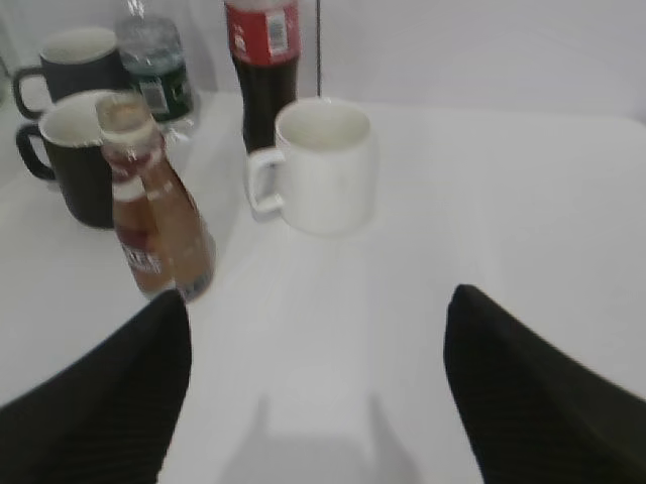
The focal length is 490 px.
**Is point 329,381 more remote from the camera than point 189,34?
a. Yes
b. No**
b

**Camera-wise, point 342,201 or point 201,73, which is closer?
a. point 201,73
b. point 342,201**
b

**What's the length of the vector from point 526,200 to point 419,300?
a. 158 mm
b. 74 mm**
a

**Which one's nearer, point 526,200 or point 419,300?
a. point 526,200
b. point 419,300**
b

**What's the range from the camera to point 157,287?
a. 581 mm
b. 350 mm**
b

